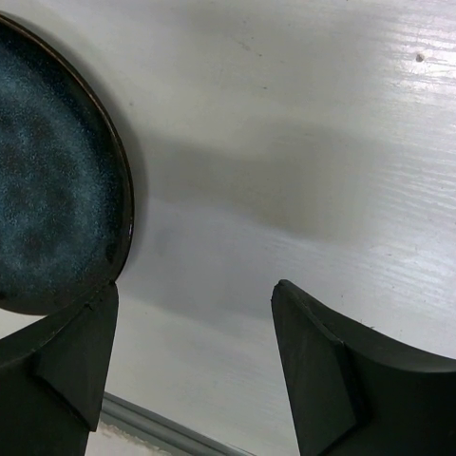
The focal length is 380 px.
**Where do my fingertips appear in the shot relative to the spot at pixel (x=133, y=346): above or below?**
Above.

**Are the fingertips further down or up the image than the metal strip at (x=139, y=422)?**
Up.

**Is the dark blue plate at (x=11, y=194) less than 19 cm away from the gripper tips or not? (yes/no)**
Yes.

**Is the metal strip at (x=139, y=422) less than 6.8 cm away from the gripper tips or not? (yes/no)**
No.

